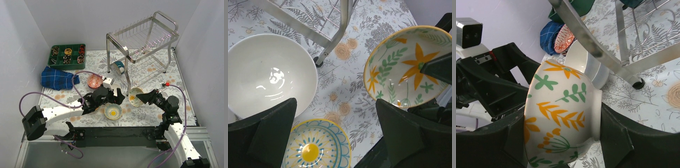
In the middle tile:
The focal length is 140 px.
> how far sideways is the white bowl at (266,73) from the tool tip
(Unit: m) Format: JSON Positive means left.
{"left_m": 0.116}
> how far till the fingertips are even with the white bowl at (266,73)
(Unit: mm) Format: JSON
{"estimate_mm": 78}
